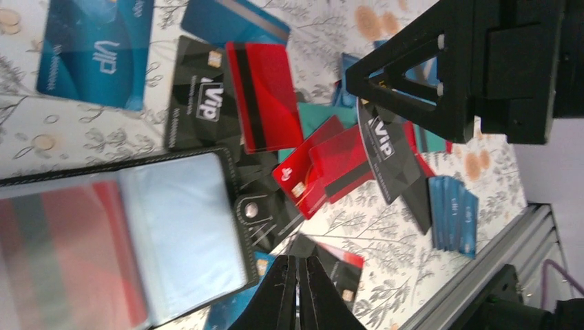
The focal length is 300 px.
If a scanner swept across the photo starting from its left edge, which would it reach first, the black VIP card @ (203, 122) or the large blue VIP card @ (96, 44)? the large blue VIP card
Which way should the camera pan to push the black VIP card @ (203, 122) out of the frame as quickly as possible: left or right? right
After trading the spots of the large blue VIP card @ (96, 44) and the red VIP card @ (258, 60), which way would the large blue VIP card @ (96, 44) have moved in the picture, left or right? right
